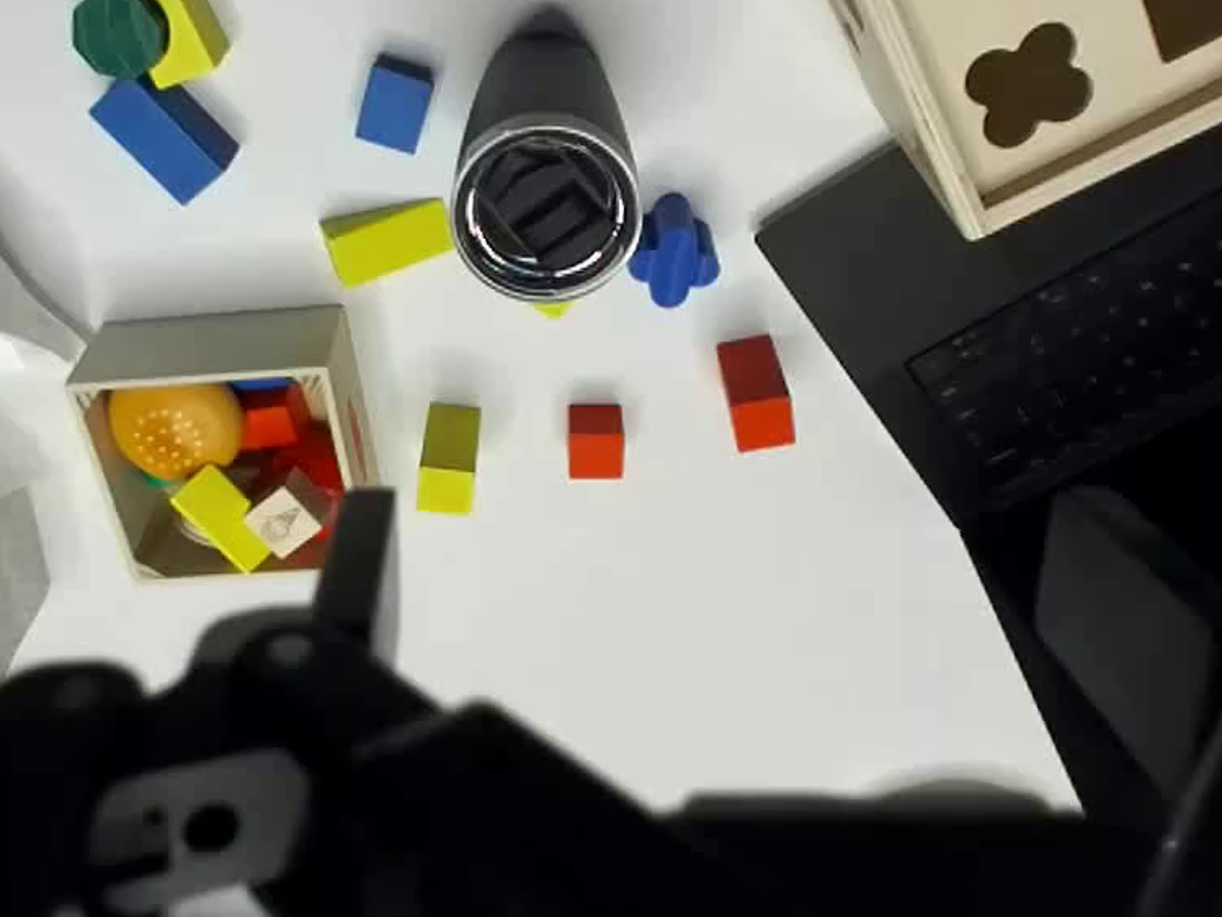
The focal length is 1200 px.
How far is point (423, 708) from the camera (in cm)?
10.5
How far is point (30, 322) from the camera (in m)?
0.61
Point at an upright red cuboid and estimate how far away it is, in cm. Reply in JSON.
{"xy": [757, 396], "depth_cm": 60.1}
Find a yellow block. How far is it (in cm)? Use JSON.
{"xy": [448, 461], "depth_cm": 62.3}
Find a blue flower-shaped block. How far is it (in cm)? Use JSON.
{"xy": [672, 250], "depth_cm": 55.7}
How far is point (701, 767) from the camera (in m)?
0.81
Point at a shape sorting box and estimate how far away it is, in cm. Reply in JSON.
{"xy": [1090, 0], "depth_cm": 40.4}
